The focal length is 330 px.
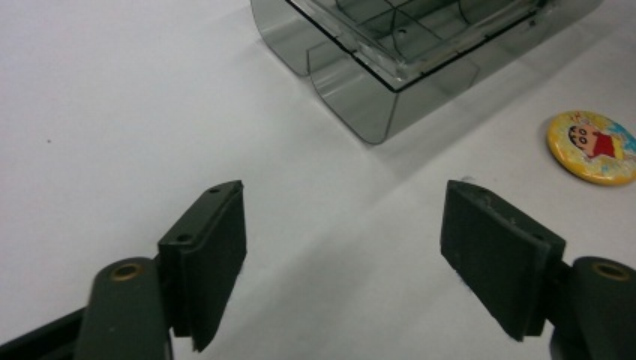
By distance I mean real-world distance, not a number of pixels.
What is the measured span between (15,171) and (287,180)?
0.137 metres

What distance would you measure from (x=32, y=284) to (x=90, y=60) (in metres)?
0.142

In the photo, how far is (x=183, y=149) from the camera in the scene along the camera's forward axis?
0.557ft

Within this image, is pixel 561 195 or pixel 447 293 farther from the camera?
pixel 561 195

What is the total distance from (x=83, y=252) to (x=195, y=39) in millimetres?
148

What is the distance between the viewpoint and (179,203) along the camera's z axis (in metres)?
0.153

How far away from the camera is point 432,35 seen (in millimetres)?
213

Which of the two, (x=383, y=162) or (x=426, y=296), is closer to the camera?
(x=426, y=296)

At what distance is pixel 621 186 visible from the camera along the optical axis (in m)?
0.156

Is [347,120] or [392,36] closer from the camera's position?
[347,120]

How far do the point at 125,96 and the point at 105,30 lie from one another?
0.071m

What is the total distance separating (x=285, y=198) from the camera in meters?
0.154

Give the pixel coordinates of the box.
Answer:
(390, 68)

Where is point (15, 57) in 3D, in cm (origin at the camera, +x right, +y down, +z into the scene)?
(-19.3, -7.8, 20.7)

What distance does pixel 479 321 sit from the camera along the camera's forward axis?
0.411ft

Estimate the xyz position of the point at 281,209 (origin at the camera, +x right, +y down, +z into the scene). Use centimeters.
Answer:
(-1.7, 1.3, 15.1)

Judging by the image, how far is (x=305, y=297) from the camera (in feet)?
0.428

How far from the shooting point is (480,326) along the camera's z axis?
0.408 ft
